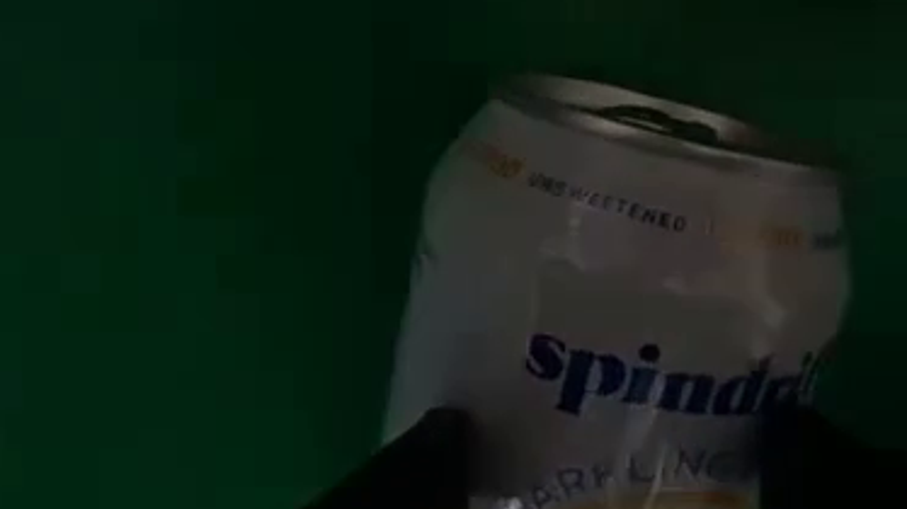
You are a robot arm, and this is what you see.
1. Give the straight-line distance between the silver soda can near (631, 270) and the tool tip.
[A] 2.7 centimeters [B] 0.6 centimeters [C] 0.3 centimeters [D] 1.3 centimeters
A
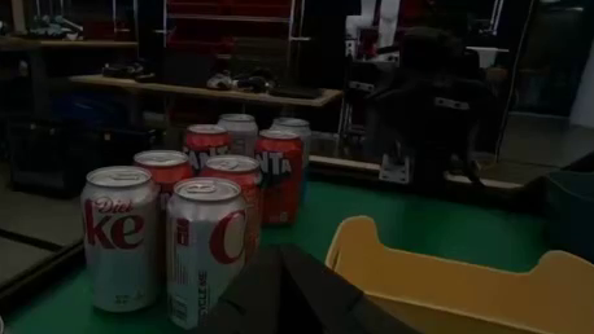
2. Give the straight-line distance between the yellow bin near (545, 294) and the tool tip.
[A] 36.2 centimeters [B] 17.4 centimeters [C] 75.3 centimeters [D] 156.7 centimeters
A
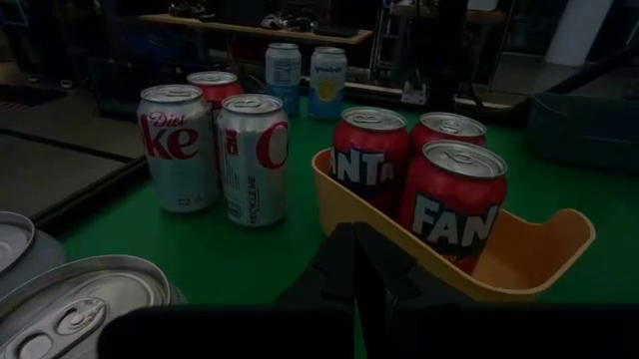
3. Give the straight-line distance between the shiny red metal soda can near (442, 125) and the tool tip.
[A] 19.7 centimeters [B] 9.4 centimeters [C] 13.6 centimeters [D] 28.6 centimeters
A
